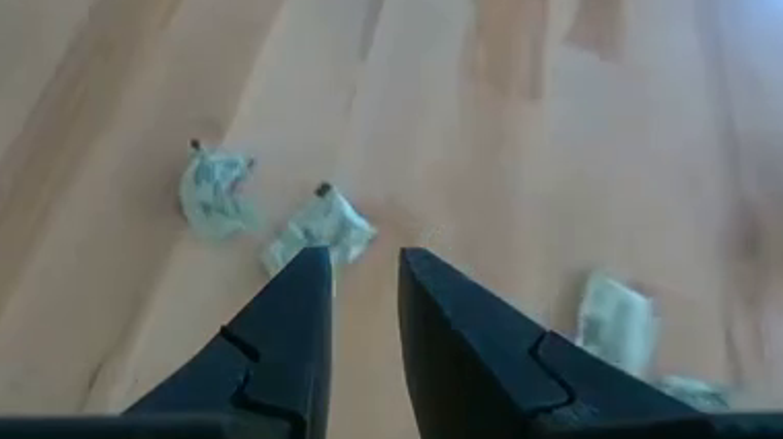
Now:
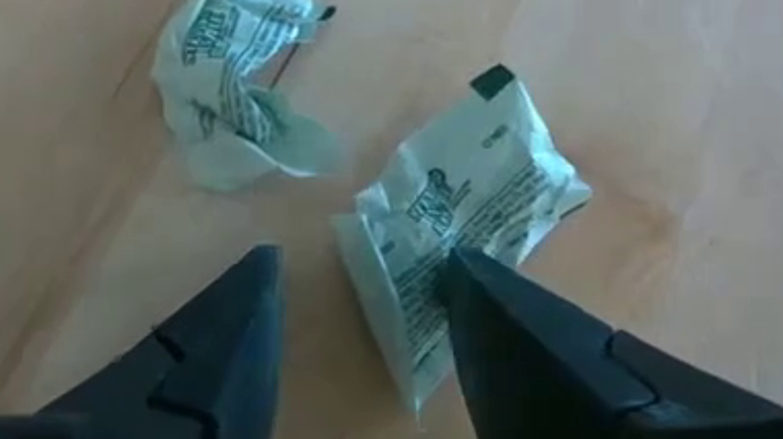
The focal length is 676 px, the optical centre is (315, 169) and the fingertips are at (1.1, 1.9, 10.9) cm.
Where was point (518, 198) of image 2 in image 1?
[344, 236]
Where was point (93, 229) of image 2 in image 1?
[159, 265]
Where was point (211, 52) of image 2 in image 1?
[207, 180]
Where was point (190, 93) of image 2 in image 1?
[199, 199]
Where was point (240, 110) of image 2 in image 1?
[223, 203]
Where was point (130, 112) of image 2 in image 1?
[167, 213]
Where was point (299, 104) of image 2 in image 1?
[244, 202]
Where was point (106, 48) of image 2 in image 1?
[152, 186]
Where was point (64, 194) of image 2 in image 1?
[143, 251]
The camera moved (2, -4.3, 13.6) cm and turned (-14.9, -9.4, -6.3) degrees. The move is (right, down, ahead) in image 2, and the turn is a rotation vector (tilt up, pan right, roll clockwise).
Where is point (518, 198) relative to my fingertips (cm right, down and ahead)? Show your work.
Match in image 1: (344, 236)
Lens distortion: small
With the camera's turn undone = (344, 236) rotated by (14.9, 9.4, 6.3) degrees = (460, 68)
Parallax in y = 68 - 198 = -130 px
Pixels from centre = 68 - 169 = -101 px
Depth = (focal length × move down - pixels from centre × move ahead) / parallax = (676 × (-4.3) - (-101) × 13.6) / (-130) = (-2906.8 - (-1373.6)) / (-130) = -1533.2 / (-130) = 11.8 cm
Right of the camera = (x - centre x) × depth / focal length = (518 - 315) × 11.8 / 676 = 3.5 cm
Down from the camera = (y - centre y) × depth / focal length = (198 - 169) × 11.8 / 676 = 0.5 cm
Offset = (right, down, depth) - fingertips = (3.5, 0.5, 11.8) - (1.1, 1.9, 10.9) = (2.4, -1.4, 0.9) cm
If I closed now, would that point be between the fingertips? maybe
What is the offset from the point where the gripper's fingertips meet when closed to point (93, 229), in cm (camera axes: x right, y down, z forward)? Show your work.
Match in image 1: (159, 265)
Lens distortion: small
With the camera's turn undone = (159, 265) rotated by (14.9, 9.4, 6.3) degrees = (273, 77)
Parallax in x = 273 - 93 = 180 px
Pixels from centre = 273 - 315 = -42 px
Depth = (focal length × move right - pixels from centre × move ahead) / parallax = (676 × 2 - (-42) × 13.6) / 180 = (1352 - (-571.2)) / 180 = 1923.2 / 180 = 10.7 cm
Right of the camera = (x - centre x) × depth / focal length = (93 - 315) × 10.7 / 676 = -3.5 cm
Down from the camera = (y - centre y) × depth / focal length = (229 - 169) × 10.7 / 676 = 0.9 cm
Offset = (right, down, depth) - fingertips = (-3.5, 0.9, 10.7) - (1.1, 1.9, 10.9) = (-4.6, -1.0, -0.2) cm
If I closed now, would that point be between the fingertips? maybe
